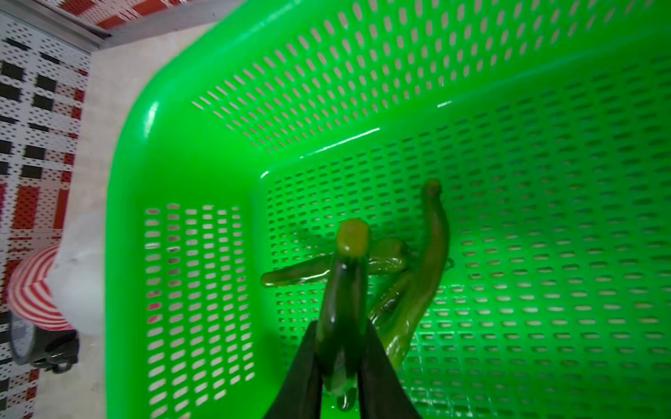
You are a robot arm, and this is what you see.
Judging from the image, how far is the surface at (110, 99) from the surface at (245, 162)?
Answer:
about 35.0 cm
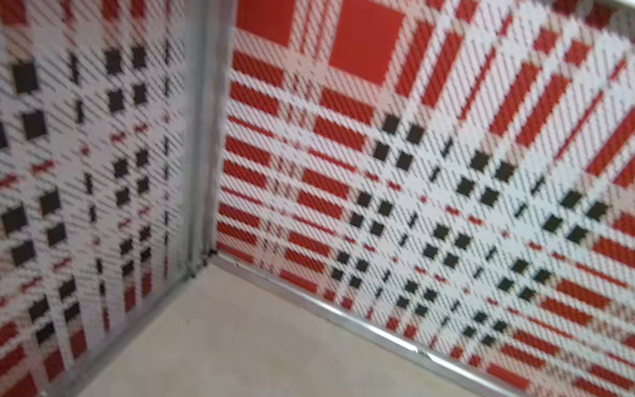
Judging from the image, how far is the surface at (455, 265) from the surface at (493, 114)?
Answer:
about 19.6 cm
